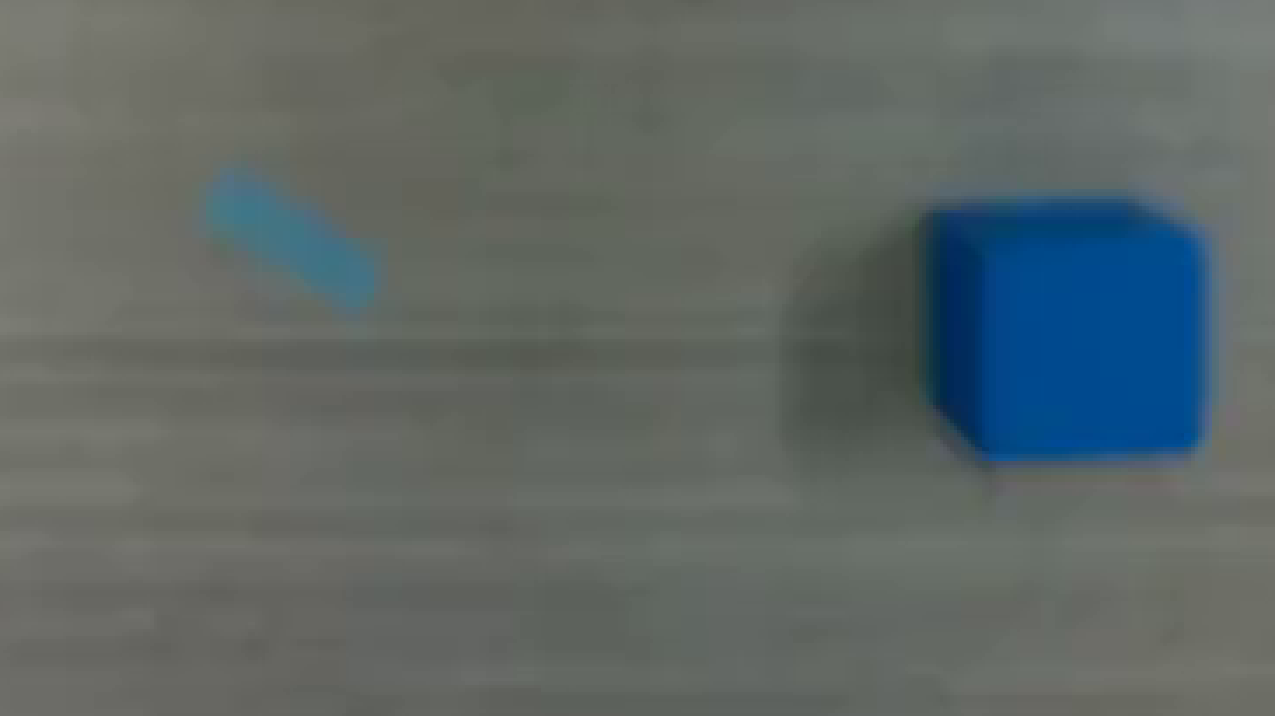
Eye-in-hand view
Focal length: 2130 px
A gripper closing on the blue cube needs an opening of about 32 millimeters.
